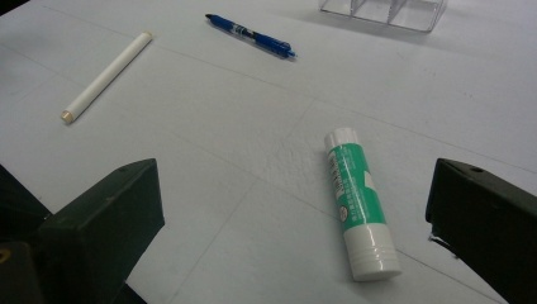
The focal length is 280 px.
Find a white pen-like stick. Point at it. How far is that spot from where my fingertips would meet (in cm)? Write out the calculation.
Where the fingertips would meet: at (289, 167), depth ≈ 11.2 cm
White pen-like stick: at (84, 99), depth ≈ 28.6 cm
Forward = object depth - fingertip depth = 28.6 - 11.2 = 17.4 cm
Right of the fingertips ≈ -20.1 cm
Down from the fingertips ≈ -6.1 cm
Straight-line distance = sqrt(forward^2 + right^2 + down^2) = sqrt(17.4^2 + (-20.1)^2 + (-6.1)^2) = 27.3 cm
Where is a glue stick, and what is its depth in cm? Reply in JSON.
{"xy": [374, 260], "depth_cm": 15.0}
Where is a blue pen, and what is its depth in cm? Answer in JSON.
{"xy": [275, 46], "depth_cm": 28.9}
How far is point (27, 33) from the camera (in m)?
0.41
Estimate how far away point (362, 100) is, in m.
0.24
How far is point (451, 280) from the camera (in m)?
0.16
